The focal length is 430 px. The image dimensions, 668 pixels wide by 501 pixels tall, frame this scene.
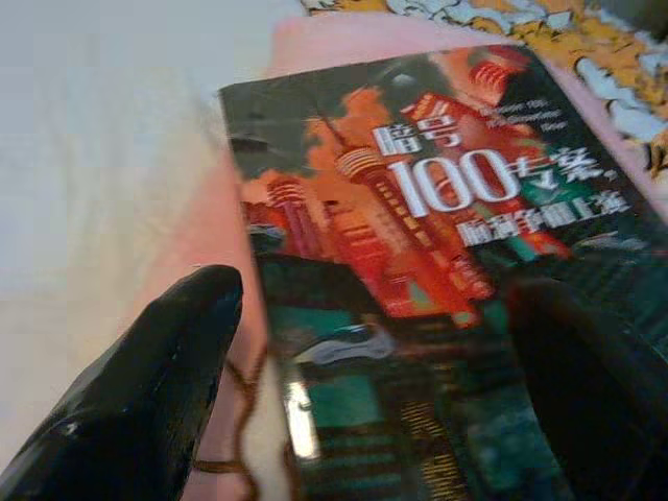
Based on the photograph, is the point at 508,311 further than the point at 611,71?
No

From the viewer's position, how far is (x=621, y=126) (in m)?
0.535

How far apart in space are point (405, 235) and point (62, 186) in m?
0.260

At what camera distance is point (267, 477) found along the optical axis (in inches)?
4.19

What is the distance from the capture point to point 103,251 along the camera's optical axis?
0.858 ft

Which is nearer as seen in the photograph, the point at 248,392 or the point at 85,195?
the point at 248,392

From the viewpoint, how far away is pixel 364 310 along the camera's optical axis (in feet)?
0.413

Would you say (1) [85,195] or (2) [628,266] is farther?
(1) [85,195]

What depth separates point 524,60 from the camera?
18.9cm

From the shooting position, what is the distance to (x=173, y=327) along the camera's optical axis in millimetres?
70

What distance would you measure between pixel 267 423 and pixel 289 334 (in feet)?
0.080

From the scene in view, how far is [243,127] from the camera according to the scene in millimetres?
163

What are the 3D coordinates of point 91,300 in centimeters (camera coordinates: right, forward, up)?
(-13.9, 23.8, -2.7)

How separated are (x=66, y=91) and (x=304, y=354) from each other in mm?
365

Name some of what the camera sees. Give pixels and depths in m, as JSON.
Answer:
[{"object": "book", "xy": [416, 271], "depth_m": 0.133}]

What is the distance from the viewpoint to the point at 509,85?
0.592ft

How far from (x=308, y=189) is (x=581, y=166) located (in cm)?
10.4

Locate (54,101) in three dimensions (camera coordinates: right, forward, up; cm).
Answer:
(-23.2, 34.7, 12.3)
